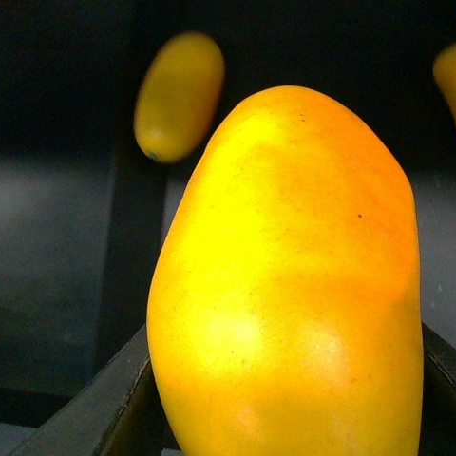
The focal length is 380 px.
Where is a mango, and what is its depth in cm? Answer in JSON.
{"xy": [279, 237], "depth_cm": 6.4}
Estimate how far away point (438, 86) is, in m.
0.301
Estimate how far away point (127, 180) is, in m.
0.328
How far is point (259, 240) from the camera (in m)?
0.064
